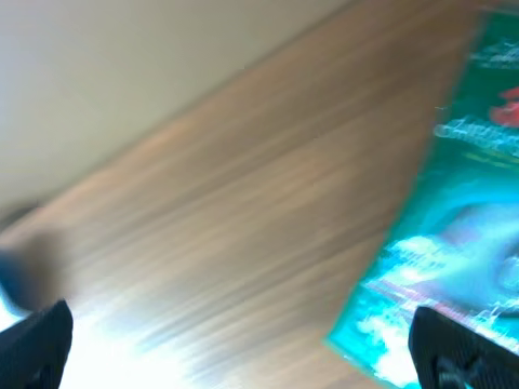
Question: Q: lateral offset of the green packet at 483,255 from the end effector's fingertips. Report lengths in m. Reply in plain English.
Answer: I'd say 0.200m to the right.

Question: How far in front of the end effector tip, along its axis, is the green packet at 483,255 (m)? Reply in plain English.
Answer: That'd be 0.170m.

